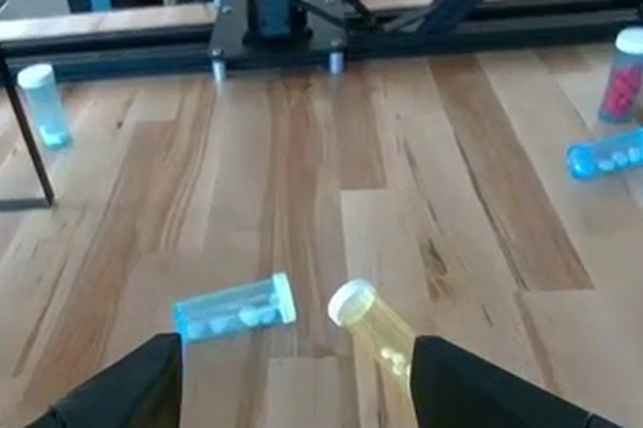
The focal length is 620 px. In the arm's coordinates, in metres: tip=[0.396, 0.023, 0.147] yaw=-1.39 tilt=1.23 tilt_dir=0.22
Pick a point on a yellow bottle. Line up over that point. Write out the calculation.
Yellow bottle: at (359, 311)
Where the gripper would land: below the picture
Gap right in the picture ≈ 0.028 m
Gap up in the picture ≈ 0.153 m
Picture right, in the arm's axes = (cos(yaw), sin(yaw)) = (cos(-1.39), sin(-1.39)) = (0.180, -0.984)
Picture up, in the arm's axes = (-sin(yaw), cos(yaw)) = (0.984, 0.180)
Move = gap right × picture right + gap up × picture up = 0.028 × (0.180, -0.984) + 0.153 × (0.984, 0.180) = (0.156, 0.000) m
New position = tip + move = (0.396, 0.023) + (0.156, 0.000) = (0.552, 0.023) m
Length of the move = √(0.156² + 0.000²) = 0.156 m
Already lined up (within 0.02 m)? 0.156 ≥ 0.02, so no
